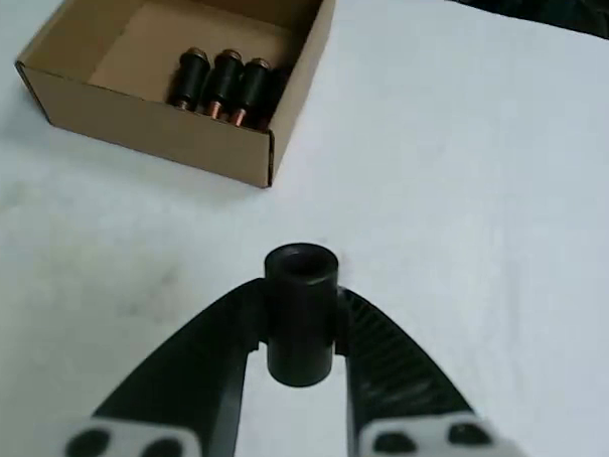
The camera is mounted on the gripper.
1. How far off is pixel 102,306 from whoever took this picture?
26.0 cm
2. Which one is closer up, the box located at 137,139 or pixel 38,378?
Pixel 38,378
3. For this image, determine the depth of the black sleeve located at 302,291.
12.3 cm
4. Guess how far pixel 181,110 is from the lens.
27.0 cm
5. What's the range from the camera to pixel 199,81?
34.4 cm
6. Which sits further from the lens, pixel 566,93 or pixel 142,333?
Pixel 566,93
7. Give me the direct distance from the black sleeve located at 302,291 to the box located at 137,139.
22.4 cm
